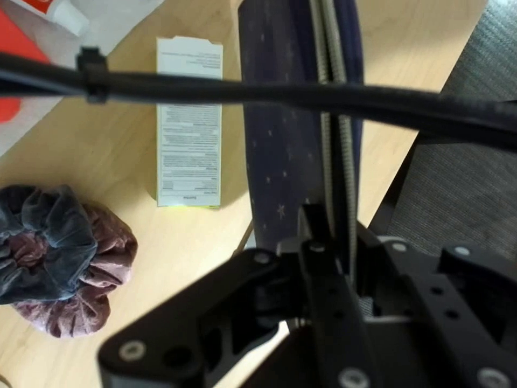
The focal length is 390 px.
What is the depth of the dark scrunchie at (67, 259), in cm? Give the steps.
True size ≈ 8.7 cm
Edge pixels: (29, 186), (29, 299)
Size in the image = 299 - 186 = 113 px
Distance from the camera = focal length × true size / size in the image = 390 × 8.7 / 113 = 30.0 cm
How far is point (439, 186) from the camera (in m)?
1.406
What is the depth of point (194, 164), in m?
0.322
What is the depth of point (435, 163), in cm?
139.1
